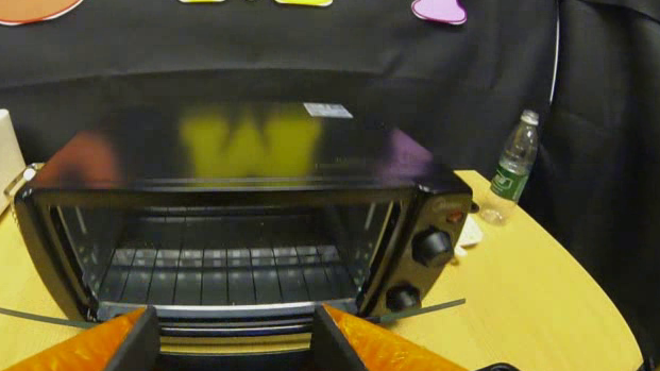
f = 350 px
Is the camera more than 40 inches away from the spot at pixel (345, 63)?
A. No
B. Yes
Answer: A. No
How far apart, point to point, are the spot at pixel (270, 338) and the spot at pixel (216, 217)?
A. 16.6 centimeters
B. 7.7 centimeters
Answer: A. 16.6 centimeters
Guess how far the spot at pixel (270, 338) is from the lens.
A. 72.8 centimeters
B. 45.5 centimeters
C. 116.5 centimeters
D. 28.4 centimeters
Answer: D. 28.4 centimeters
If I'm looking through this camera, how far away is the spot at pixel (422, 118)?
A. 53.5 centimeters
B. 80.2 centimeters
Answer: B. 80.2 centimeters
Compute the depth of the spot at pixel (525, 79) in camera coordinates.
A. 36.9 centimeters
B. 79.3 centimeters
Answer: B. 79.3 centimeters
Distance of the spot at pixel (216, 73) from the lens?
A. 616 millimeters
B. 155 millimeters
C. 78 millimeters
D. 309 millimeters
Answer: A. 616 millimeters
